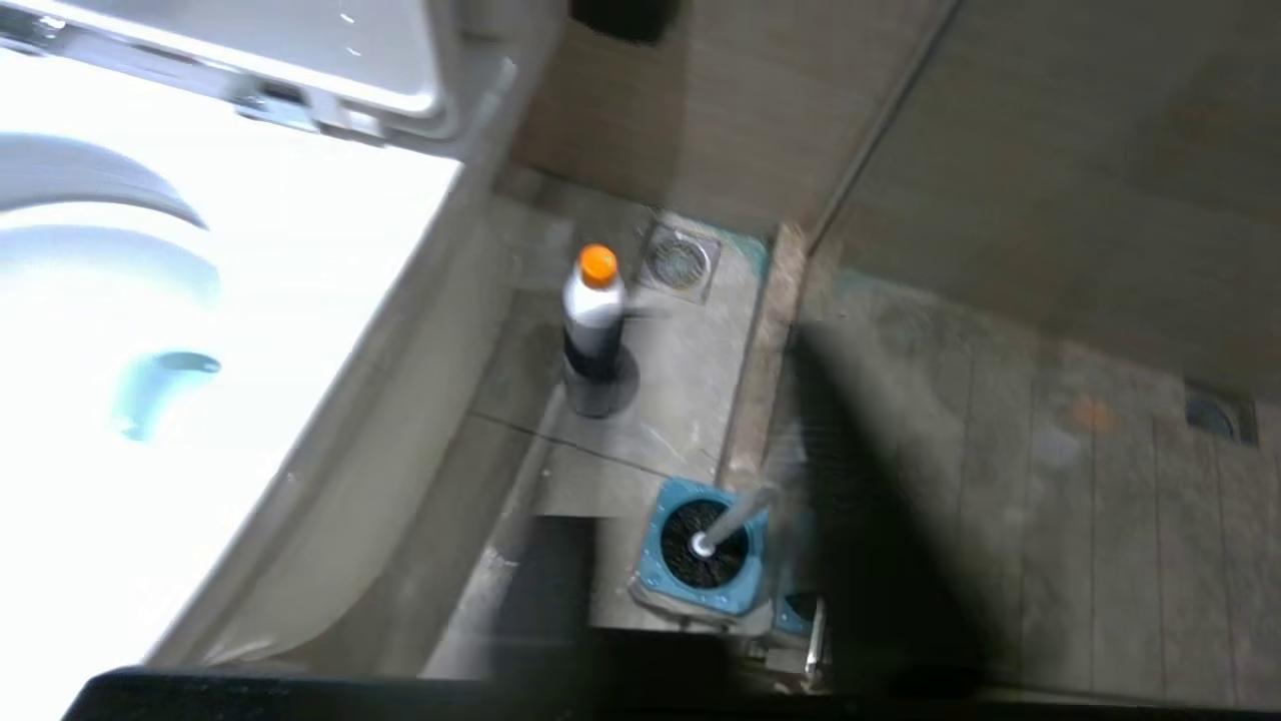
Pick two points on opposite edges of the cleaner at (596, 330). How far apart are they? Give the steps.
True size: about 5.1 cm
Edge pixels: (564, 330), (621, 330)
Size in pixels = 621 - 564 = 57 px
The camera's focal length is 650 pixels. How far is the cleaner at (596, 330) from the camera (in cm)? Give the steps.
Distance = focal length * true size / size in pixels = 650 * 5.1 / 57 = 58.2 cm
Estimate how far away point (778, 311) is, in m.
0.774
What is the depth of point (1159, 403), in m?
0.804
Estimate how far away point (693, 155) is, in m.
0.760
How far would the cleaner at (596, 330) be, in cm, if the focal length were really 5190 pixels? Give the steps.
Distance = focal length * true size / size in pixels = 5190 * 5.1 / 57 = 464.4 cm
